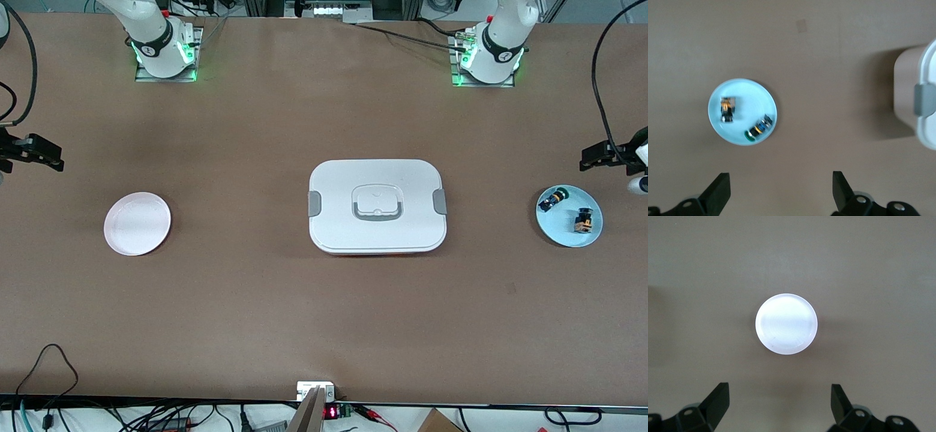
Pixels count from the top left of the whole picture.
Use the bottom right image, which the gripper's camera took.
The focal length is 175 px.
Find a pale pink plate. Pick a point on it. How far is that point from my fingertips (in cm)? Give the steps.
Where the fingertips would meet: pixel (781, 388), depth: about 16.4 cm
Pale pink plate: pixel (786, 324), depth: about 53.5 cm
Ahead = object depth - fingertip depth = 53.5 - 16.4 = 37.1 cm
Right of the fingertips: about -1.0 cm
Down from the fingertips: about -6.1 cm
Straight-line distance = sqrt(ahead^2 + right^2 + down^2) = sqrt(37.1^2 + (-1.0)^2 + (-6.1)^2) = 37.6 cm
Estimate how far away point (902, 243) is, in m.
0.50
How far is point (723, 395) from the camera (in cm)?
13.8
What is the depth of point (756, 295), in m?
0.52
